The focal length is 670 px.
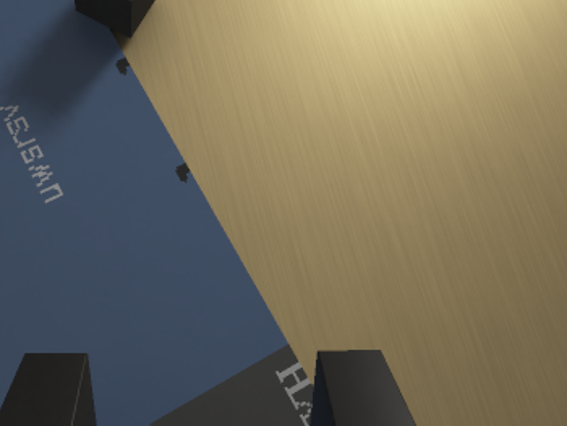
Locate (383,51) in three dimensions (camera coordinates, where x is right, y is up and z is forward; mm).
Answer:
(32, 52, 219)

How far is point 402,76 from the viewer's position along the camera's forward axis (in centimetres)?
21.8

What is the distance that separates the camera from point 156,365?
0.566ft

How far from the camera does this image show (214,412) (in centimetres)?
17.3

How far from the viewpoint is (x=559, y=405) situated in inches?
7.79

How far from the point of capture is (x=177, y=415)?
0.170m

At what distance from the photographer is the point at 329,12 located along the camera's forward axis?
219 millimetres

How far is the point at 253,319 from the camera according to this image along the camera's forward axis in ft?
0.597

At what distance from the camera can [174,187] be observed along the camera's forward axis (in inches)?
7.37

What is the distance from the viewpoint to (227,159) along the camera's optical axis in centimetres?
19.6
